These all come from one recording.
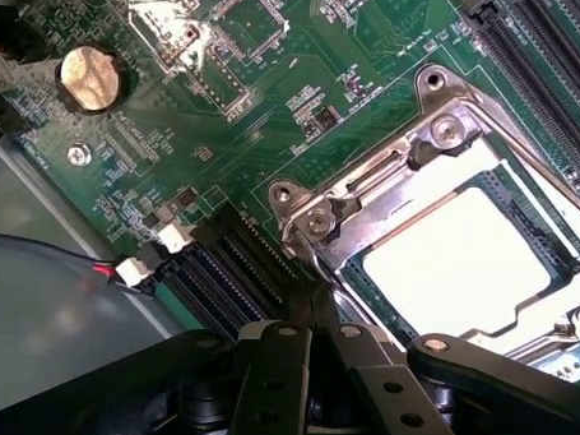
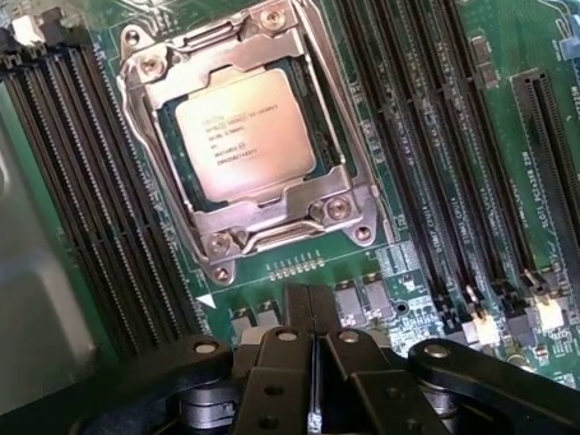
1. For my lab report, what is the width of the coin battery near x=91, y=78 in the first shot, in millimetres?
21 millimetres
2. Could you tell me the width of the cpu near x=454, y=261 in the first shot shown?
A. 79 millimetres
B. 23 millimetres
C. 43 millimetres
C
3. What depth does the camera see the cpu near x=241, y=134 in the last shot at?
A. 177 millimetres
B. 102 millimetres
A
